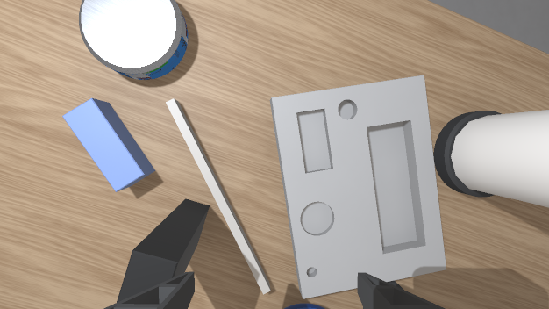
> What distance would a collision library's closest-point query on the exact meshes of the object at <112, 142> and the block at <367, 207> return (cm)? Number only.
12.3
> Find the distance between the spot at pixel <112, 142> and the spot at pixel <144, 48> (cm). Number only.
8.5
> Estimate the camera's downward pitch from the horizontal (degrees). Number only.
84
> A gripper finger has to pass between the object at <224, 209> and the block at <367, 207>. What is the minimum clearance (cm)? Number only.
3.0
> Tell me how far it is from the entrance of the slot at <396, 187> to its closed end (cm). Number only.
1.6
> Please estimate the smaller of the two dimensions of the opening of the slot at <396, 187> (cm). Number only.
4.6
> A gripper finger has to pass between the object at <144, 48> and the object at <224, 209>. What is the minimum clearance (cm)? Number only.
2.6
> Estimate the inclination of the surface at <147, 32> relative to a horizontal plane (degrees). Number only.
0
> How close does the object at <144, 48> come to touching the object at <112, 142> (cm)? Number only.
2.9
